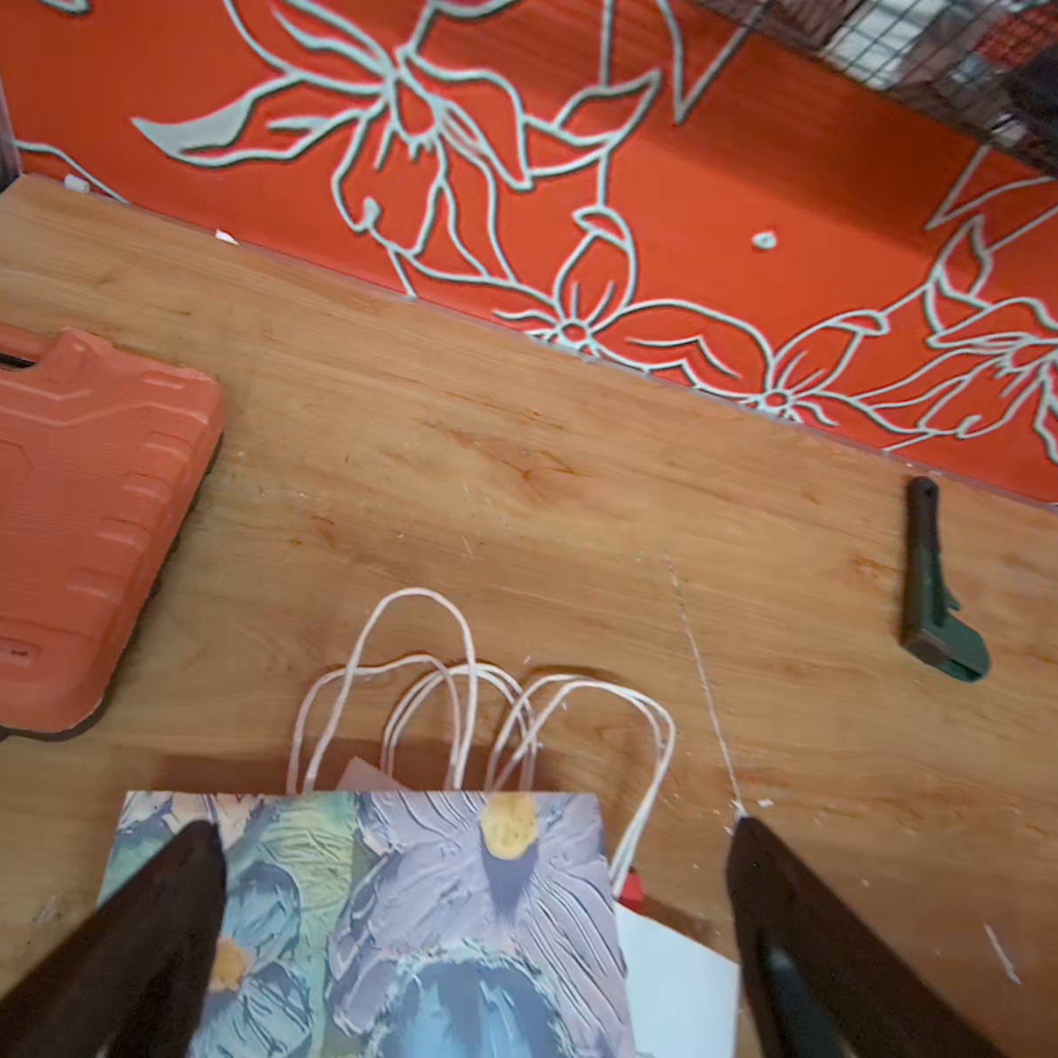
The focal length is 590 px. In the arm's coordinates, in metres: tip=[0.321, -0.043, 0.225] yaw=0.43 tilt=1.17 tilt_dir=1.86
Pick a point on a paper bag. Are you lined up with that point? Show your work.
Paper bag: pixel (376, 916)
Where the gripper would land if lowered straight down: (330, 953)
Error right in the image: about 0.017 m
Error up in the image: about 0.012 m
Image right, in the arm's axes = (cos(yaw), sin(yaw)) = (cos(0.43), sin(0.43)) = (0.909, 0.417)
Image up, in the arm's axes = (-sin(yaw), cos(yaw)) = (-0.417, 0.909)
Move = error right * image right + error up * image up = 0.017 * (0.909, 0.417) + 0.012 * (-0.417, 0.909) = (0.010, 0.018) m
New position = tip + move = (0.321, -0.043) + (0.010, 0.018) = (0.331, -0.025) m
Distance to move = sqrt(0.010^2 + 0.018^2) = 0.021 m
Lined up (within 0.02 m)? 0.021 >= 0.02, so no
